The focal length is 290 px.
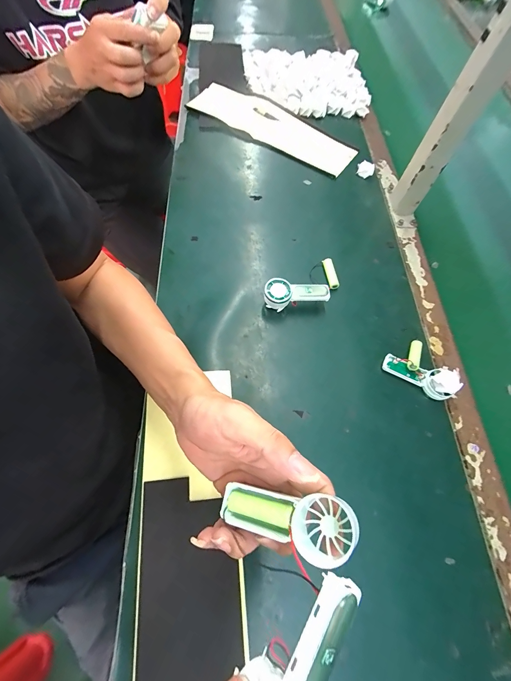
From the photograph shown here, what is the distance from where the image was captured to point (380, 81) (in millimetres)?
921

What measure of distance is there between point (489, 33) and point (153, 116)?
75.4 cm

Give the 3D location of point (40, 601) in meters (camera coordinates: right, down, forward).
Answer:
(-0.276, 0.335, 0.373)

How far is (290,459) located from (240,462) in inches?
2.41

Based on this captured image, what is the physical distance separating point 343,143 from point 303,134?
0.094m

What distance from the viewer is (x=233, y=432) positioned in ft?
0.647

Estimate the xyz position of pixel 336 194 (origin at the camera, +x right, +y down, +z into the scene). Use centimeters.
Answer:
(16.1, -28.8, 57.4)

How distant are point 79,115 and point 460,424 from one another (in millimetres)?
892

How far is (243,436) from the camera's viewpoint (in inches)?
7.70

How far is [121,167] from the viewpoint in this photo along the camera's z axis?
70.0 cm

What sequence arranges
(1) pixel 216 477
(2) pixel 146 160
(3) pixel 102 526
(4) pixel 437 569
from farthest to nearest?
(2) pixel 146 160 → (3) pixel 102 526 → (4) pixel 437 569 → (1) pixel 216 477

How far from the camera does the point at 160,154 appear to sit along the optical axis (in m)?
0.809

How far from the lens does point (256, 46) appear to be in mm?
811

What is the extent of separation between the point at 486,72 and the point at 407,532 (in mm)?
583

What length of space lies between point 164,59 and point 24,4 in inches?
9.58

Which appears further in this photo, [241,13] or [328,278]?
[241,13]

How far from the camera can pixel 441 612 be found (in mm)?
304

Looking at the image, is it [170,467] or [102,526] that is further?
[102,526]

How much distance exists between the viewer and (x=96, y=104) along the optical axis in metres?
0.644

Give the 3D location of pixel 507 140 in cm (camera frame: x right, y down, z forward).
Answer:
(63.2, -50.1, 72.9)

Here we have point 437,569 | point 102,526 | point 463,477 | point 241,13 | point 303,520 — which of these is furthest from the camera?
point 241,13

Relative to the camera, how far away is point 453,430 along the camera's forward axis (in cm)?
38.2

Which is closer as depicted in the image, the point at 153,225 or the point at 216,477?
the point at 216,477
